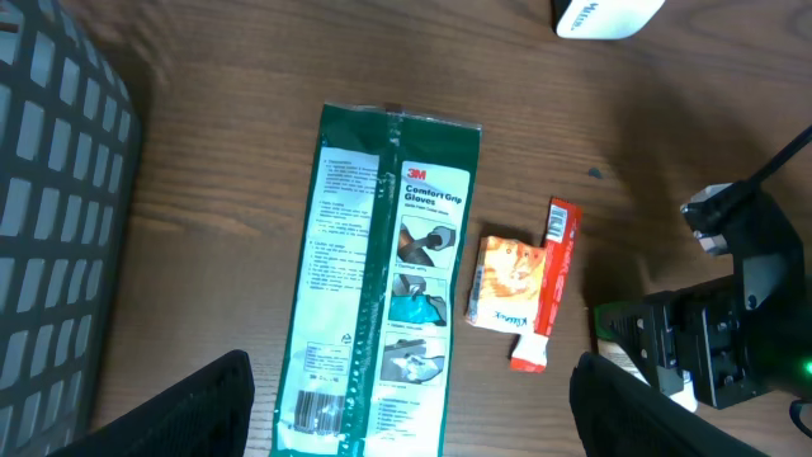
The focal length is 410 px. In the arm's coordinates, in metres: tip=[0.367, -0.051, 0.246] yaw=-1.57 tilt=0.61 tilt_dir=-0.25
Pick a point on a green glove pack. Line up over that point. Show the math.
Green glove pack: at (362, 399)
Spot straight below the gripper: (355, 310)
Offset right in the picture ≈ 0.007 m
Offset up in the picture ≈ -0.068 m
Picture right, in the arm's axes = (cos(yaw), sin(yaw)) = (cos(-1.57), sin(-1.57)) = (0.001, -1.000)
Picture up, in the arm's axes = (-sin(yaw), cos(yaw)) = (1.000, 0.001)
Move = offset right × picture right + offset up × picture up = 0.007 × (0.001, -1.000) + (-0.068) × (1.000, 0.001) = (-0.068, -0.007) m
New position = tip + move = (0.367, -0.051) + (-0.068, -0.007) = (0.299, -0.058) m
Distance to move = √((-0.068)² + (-0.007)²) = 0.068 m
Lined up before the move (within 0.02 m)? 0.068 ≥ 0.02, so no
